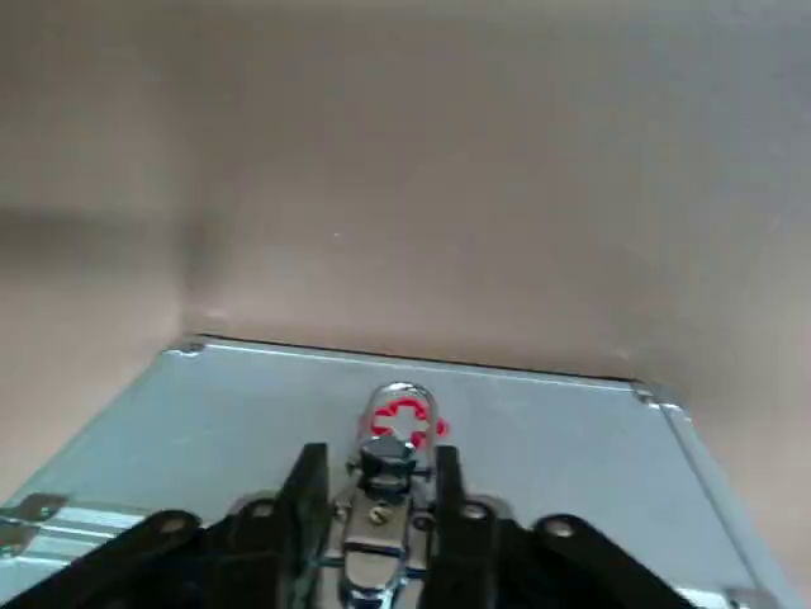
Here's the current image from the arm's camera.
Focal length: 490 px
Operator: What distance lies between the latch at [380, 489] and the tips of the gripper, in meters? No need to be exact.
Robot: 0.01 meters.
